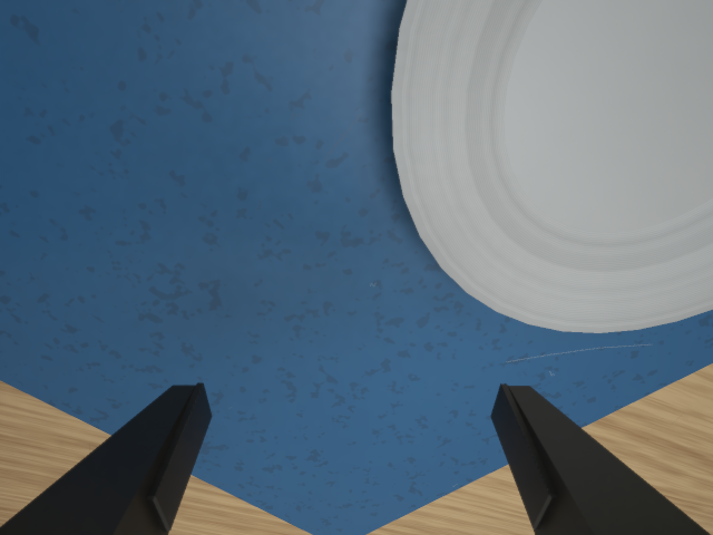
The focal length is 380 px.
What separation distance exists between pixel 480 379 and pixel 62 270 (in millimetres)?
214

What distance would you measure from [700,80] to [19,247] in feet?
0.899

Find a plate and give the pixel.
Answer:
[562, 155]

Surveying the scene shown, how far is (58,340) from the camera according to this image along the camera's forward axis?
18.8cm

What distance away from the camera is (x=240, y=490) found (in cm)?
25.9

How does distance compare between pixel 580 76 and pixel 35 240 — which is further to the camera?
pixel 35 240

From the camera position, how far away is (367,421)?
22.8cm

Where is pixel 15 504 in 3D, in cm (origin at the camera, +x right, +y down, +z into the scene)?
(-23.1, 16.0, 25.8)

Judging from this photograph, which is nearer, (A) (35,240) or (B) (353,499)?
(A) (35,240)

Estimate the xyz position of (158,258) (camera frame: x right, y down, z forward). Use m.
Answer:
(-0.087, -0.004, 0.167)

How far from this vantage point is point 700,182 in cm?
15.4

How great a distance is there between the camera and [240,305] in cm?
18.2

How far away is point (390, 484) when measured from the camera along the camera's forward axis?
26.1 centimetres

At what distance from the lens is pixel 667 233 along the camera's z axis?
0.536ft

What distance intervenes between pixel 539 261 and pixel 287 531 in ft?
0.889

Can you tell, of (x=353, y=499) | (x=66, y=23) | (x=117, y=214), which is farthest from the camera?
(x=353, y=499)

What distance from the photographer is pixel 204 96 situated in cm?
13.6

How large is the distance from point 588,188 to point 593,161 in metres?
0.011
